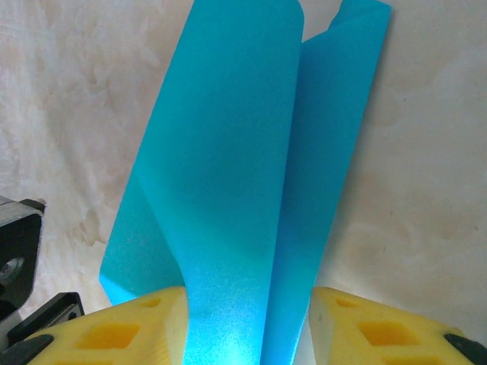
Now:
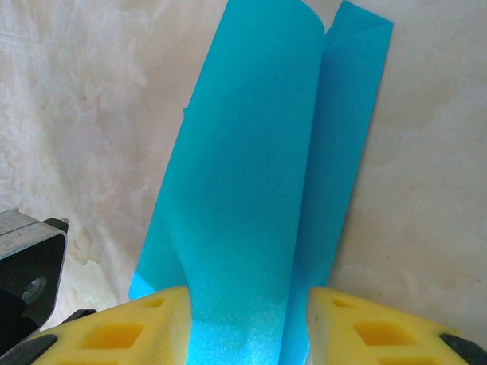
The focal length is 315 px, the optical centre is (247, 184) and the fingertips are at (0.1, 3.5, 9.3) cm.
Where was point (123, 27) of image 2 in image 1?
[135, 9]
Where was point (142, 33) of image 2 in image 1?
[154, 14]
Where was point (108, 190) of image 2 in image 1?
[117, 170]
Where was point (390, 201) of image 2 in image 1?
[394, 160]
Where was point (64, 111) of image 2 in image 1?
[72, 95]
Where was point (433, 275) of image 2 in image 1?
[435, 226]
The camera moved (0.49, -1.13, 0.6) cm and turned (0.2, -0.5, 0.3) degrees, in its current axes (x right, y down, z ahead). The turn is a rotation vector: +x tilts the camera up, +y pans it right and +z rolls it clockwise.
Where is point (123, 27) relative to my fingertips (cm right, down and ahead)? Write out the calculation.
In image 1: (135, 9)
Lens distortion: small, but the shift is too small to rely on once the turn is undone
Depth ≈ 15.6 cm
Right of the camera = (x − centre x) × depth ÷ focal length = (123 − 247) × 15.6 ÷ 315 = -6.1 cm
Down from the camera = (y − centre y) × depth ÷ focal length = (27 − 184) × 15.6 ÷ 315 = -7.8 cm
Offset = (right, down, depth) − fingertips = (-6.1, -7.8, 15.6) − (0.1, 3.5, 9.3) = (-6.2, -11.3, 6.3) cm
If I closed now, would that point be between the fingertips? no
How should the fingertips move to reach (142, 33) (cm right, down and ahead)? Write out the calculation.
In image 1: (154, 14)
Lens distortion: small
Without the rotation = (154, 14) rotated by (-0.2, 0.5, -0.3) degrees = (156, 16)
Disparity in y = 16 − 33 = -17 px
Pixels from centre = 16 − 184 = -168 px
Depth = (focal length × move down − pixels from centre × move ahead) ÷ disparity = (315 × (-1.13) − (-168) × 0.6) ÷ (-17) = (-355.95 − (-100.8)) ÷ (-17) = -255.15 ÷ (-17) = 15.0 cm
Right of the camera = (x − centre x) × depth ÷ focal length = (142 − 247) × 15.0 ÷ 315 = -5.0 cm
Down from the camera = (y − centre y) × depth ÷ focal length = (33 − 184) × 15.0 ÷ 315 = -7.2 cm
Offset = (right, down, depth) − fingertips = (-5.0, -7.2, 15.0) − (0.1, 3.5, 9.3) = (-5.1, -10.7, 5.7) cm
If I closed now, would that point be between the fingertips? no
